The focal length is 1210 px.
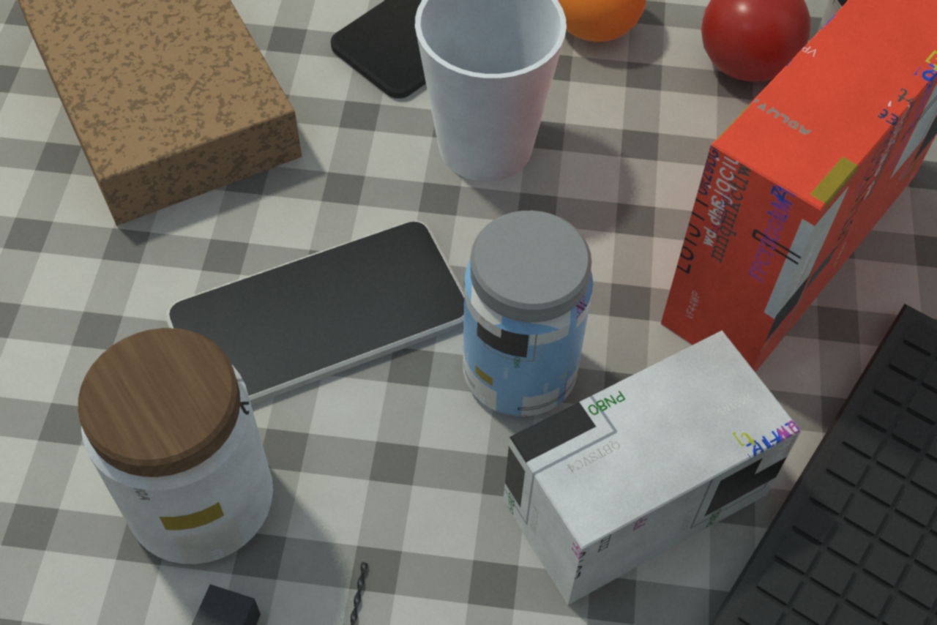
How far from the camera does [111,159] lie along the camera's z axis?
2.246 feet

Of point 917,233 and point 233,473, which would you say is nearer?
point 233,473

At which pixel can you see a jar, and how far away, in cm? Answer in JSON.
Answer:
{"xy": [525, 312], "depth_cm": 56.0}

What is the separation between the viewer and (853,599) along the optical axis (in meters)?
0.58

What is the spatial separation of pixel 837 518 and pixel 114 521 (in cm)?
36.4

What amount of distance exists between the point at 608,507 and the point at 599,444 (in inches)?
1.23

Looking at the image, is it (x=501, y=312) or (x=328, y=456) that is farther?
(x=328, y=456)

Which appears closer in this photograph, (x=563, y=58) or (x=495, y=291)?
(x=495, y=291)

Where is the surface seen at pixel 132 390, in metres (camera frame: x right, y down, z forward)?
(-0.146, 0.034, 0.525)

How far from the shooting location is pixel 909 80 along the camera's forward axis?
574 millimetres

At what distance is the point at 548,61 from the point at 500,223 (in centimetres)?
11.9

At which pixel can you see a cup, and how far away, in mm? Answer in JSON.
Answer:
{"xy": [488, 105], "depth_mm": 664}

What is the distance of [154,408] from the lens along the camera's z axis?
20.47 inches

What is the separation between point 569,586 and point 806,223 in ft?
0.66

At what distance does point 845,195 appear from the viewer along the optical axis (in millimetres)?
564

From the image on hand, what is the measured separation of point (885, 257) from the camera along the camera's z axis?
70.9cm

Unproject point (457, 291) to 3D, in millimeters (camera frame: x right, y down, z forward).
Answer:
(-6, -12, 681)

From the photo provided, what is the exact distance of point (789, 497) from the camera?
61.1 centimetres

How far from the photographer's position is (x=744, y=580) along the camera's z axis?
0.59 metres
